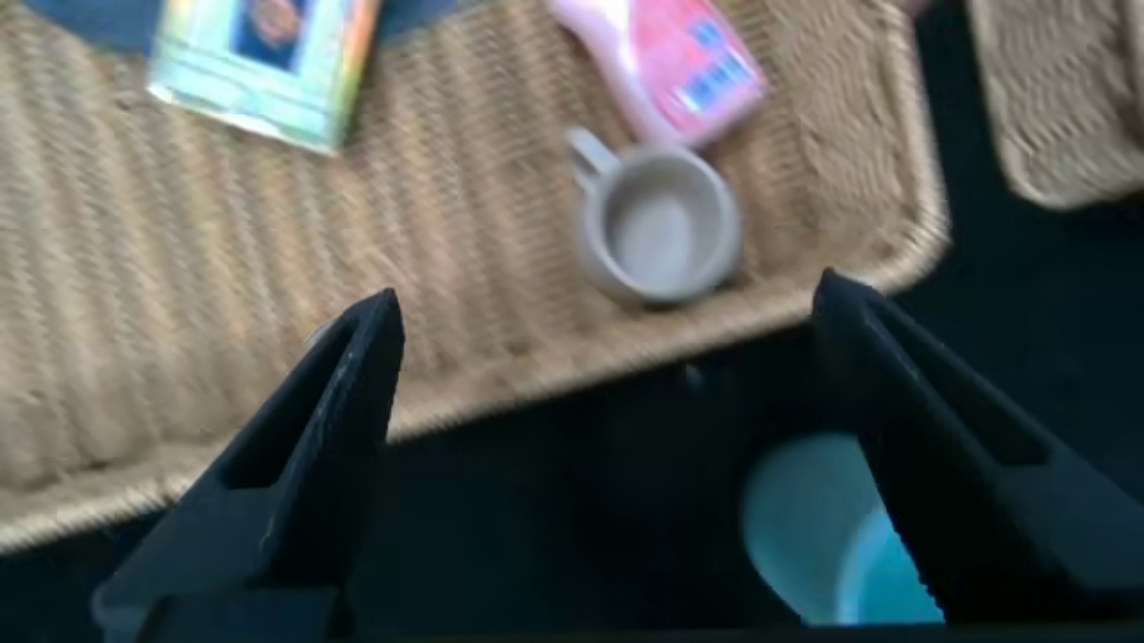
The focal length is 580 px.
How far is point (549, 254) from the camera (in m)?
0.244
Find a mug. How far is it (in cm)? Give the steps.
Location: (662, 222)
Edges: (581, 220), (736, 206)
Span in the image = √((736 − 581)² + (220 − 206)²) = 156 px
Real span ≈ 5.8 cm
Distance from the camera = focal length × real span ÷ span in the image = 580 × 5.8 ÷ 156 = 21.6 cm
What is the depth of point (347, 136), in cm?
23.3
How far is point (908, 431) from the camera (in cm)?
9.0
